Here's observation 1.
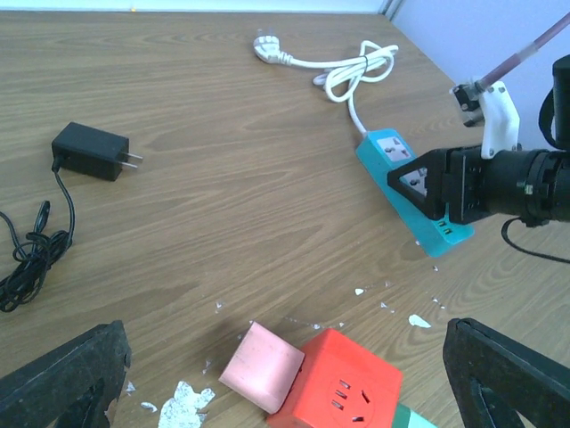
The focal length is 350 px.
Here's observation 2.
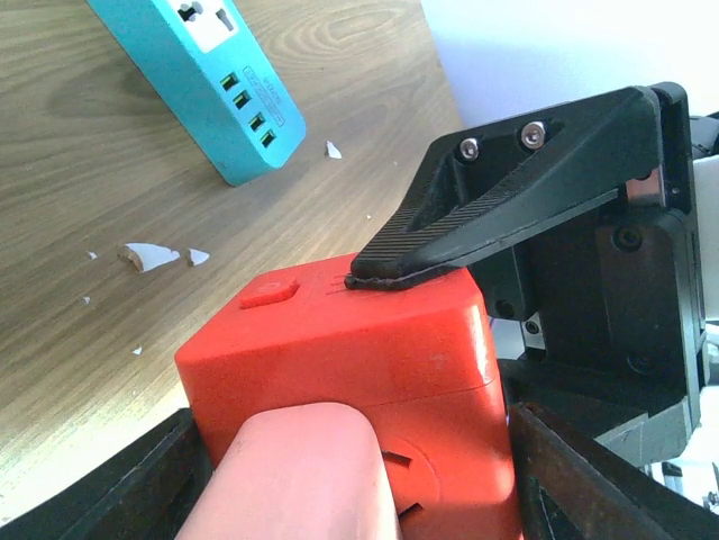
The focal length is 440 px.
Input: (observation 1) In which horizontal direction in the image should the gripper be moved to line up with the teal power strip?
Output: Right
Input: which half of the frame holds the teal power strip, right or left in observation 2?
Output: Left
